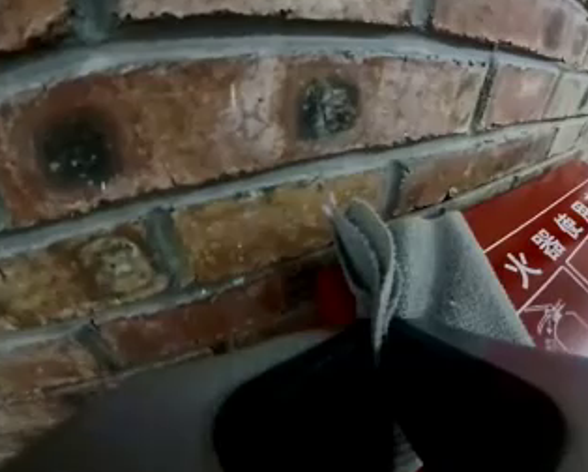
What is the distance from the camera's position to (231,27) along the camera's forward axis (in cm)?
7.6

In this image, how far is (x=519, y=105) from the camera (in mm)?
155

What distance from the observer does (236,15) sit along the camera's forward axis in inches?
2.90

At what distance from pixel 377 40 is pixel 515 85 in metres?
0.132

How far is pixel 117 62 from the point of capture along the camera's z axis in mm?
72

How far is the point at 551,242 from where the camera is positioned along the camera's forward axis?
0.467 ft

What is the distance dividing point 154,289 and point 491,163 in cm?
25.0

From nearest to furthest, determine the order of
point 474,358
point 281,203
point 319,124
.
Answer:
point 474,358
point 319,124
point 281,203

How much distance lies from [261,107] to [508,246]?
161 millimetres

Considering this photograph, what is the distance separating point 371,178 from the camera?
14.6 cm

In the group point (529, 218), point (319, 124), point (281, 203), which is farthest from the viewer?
point (529, 218)

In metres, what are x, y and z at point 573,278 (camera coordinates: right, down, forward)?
(0.169, 0.035, 0.123)

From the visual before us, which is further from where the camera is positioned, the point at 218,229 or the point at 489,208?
the point at 489,208

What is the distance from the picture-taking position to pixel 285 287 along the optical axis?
181 millimetres

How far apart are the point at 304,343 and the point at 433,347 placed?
4.3cm

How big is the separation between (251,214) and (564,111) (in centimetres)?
32.8

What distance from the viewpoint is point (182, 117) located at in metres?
0.091

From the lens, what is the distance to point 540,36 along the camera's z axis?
0.371 feet

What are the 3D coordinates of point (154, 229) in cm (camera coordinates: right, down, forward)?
(-5.8, -0.2, 11.8)

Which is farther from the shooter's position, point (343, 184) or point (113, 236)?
point (343, 184)

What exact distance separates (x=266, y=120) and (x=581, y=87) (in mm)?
343

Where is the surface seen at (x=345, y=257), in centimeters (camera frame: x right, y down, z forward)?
(2.0, 0.9, 11.4)

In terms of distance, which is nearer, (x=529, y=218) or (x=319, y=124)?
(x=319, y=124)
